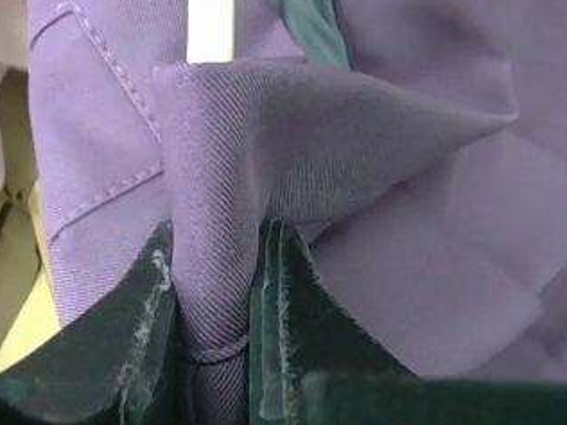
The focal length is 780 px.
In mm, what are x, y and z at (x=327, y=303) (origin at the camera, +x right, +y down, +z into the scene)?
(6, 12, 101)

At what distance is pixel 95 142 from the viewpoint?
0.15 m

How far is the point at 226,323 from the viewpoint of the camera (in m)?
0.10

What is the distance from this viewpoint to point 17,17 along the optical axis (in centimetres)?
31.4

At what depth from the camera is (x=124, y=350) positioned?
85mm

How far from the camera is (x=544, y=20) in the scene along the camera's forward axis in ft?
1.13

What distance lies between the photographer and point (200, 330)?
9.7cm

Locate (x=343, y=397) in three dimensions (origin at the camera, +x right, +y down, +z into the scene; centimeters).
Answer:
(0.3, 0.8, 3.4)

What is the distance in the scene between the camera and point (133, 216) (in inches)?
5.83

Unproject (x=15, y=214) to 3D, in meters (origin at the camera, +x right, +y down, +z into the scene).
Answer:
(-0.167, 0.001, 0.480)

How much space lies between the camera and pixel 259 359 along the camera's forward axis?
8.4 centimetres

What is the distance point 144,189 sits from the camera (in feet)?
0.48
